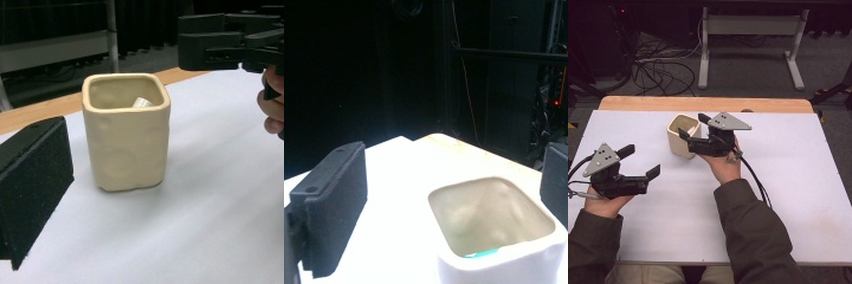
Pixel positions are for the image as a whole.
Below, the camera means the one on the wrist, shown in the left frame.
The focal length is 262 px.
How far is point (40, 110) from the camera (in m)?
0.461
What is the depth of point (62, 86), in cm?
198.3
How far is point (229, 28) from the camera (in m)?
0.231
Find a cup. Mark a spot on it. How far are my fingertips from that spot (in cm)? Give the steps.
Where the fingertips would meet: pixel (183, 128), depth ≈ 10.8 cm
Cup: pixel (125, 132), depth ≈ 24.6 cm
Forward = object depth − fingertip depth = 24.6 − 10.8 = 13.8 cm
Right of the fingertips ≈ -4.8 cm
Down from the fingertips ≈ -0.2 cm
Total distance = √(forward² + right² + down²) = √(13.8² + (-4.8)² + (-0.2)²) = 14.6 cm
